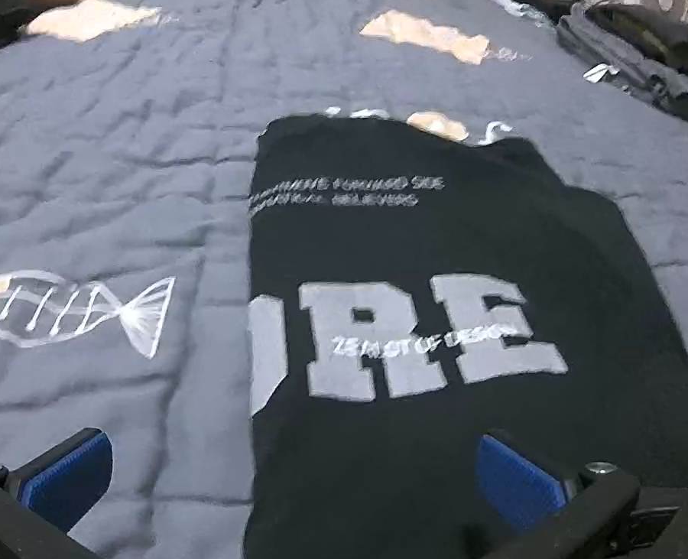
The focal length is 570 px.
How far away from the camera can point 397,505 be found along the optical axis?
188 millimetres

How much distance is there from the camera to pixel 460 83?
0.623 meters

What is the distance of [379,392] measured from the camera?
0.227m

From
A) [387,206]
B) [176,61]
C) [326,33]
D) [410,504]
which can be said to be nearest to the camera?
[410,504]

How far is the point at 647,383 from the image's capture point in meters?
0.263

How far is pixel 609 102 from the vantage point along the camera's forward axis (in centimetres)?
74.2

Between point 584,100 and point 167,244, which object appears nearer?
point 167,244

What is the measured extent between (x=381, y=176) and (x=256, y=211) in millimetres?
82

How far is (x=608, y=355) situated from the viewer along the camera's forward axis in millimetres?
271

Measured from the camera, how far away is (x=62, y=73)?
430 mm

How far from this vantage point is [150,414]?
0.215 metres

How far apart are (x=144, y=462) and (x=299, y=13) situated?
0.665 m

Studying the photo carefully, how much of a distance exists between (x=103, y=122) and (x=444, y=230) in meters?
0.251

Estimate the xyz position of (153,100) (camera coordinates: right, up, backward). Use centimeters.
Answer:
(-14.8, 14.3, -41.9)

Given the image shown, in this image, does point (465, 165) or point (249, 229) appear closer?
point (249, 229)

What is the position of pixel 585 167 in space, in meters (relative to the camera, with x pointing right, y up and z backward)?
(0.242, 0.111, -0.529)

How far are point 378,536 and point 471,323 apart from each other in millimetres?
121

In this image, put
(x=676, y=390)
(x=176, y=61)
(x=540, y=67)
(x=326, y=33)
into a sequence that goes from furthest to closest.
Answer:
(x=540, y=67) > (x=326, y=33) > (x=176, y=61) > (x=676, y=390)

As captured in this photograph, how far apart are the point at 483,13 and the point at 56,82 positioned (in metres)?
0.869

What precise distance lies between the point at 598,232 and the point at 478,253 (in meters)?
0.103

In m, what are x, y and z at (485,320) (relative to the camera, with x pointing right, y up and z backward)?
(0.068, -0.019, -0.270)

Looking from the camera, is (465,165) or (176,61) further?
(176,61)

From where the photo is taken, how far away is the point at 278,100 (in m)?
0.466
